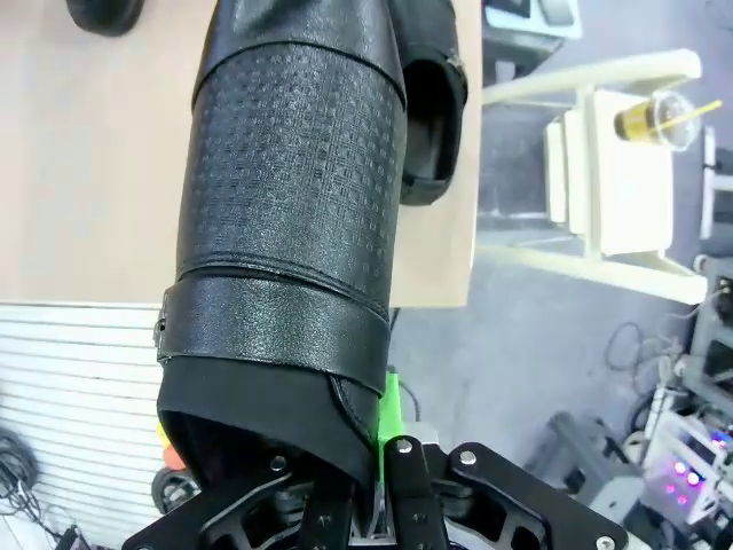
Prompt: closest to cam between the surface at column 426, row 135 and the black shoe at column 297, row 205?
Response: the black shoe at column 297, row 205

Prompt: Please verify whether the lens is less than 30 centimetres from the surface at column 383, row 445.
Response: yes

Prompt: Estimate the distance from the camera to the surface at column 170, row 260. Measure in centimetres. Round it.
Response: 40 centimetres

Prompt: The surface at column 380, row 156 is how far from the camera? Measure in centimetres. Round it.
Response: 11 centimetres

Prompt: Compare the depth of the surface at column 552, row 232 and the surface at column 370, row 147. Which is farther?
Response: the surface at column 552, row 232

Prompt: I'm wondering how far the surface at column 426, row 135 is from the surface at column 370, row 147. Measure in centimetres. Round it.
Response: 28 centimetres

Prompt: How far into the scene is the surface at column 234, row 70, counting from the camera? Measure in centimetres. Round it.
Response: 10 centimetres

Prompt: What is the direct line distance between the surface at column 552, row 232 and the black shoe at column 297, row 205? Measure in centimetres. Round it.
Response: 146 centimetres

